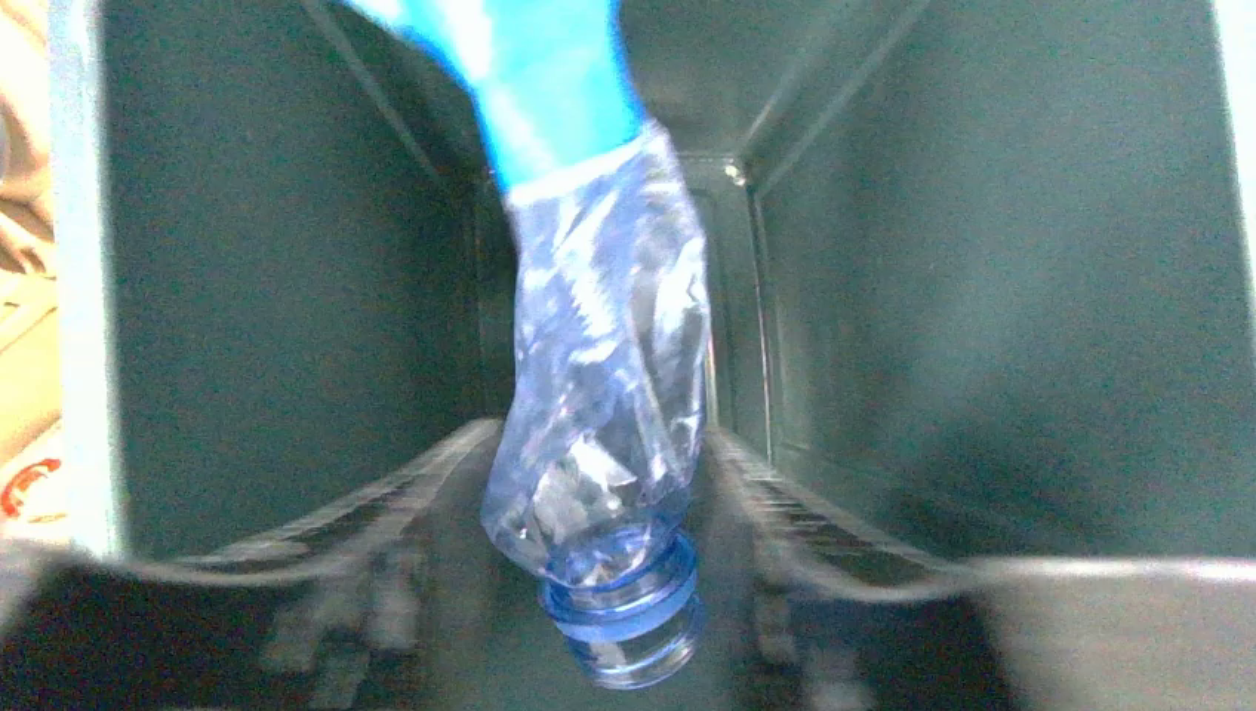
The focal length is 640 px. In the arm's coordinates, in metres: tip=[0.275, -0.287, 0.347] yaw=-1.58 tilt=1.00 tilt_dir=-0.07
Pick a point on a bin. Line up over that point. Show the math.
Bin: pixel (970, 163)
Where the gripper would land: (600, 434)
Gap right in the image: about 0.141 m
Gap up in the image: about 0.102 m
Image right, in the arm's axes = (cos(yaw), sin(yaw)) = (cos(-1.58), sin(-1.58)) = (-0.009, -1.000)
Image up, in the arm's axes = (-sin(yaw), cos(yaw)) = (1.000, -0.009)
Move = gap right * image right + gap up * image up = 0.141 * (-0.009, -1.000) + 0.102 * (1.000, -0.009) = (0.101, -0.142) m
Target = tip + move = (0.275, -0.287) + (0.101, -0.142) = (0.376, -0.429) m
Distance to move = sqrt(0.101^2 + (-0.142)^2) = 0.174 m
Lined up before the move (within 0.02 m)? 0.174 >= 0.02, so no
